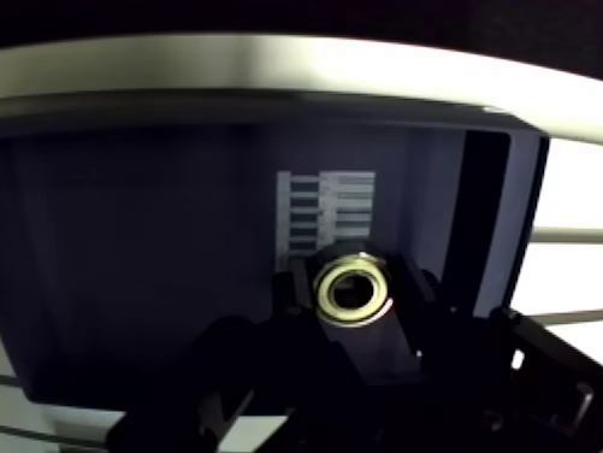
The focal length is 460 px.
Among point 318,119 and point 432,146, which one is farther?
point 432,146

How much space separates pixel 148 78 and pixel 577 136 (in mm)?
178

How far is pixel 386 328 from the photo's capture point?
7.89 inches

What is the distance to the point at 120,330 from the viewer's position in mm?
192

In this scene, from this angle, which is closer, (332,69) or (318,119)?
(318,119)

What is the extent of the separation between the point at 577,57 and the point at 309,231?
0.442 ft

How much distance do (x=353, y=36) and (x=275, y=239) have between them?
3.17 inches

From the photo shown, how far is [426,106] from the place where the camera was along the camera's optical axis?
0.505 feet

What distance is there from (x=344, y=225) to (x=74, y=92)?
11.4cm

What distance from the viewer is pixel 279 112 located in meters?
0.14

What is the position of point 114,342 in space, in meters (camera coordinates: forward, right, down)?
(0.195, -0.085, 0.053)

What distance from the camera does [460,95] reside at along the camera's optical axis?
16.3cm

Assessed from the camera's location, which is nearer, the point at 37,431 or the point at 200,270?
the point at 200,270

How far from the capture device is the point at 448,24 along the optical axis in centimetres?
15.2

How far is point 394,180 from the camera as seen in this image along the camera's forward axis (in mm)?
169

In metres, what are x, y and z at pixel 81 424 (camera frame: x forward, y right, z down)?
(0.228, -0.126, 0.116)

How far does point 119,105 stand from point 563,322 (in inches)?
9.51

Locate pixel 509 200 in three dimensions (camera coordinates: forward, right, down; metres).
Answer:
(0.152, 0.074, -0.009)

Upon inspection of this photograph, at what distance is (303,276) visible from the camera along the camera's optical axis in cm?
15.9

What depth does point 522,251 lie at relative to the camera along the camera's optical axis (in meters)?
0.16

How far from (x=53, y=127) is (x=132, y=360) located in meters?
0.12

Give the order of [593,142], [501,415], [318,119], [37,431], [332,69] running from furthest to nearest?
[37,431] → [593,142] → [332,69] → [318,119] → [501,415]

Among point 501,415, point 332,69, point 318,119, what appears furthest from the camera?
point 332,69
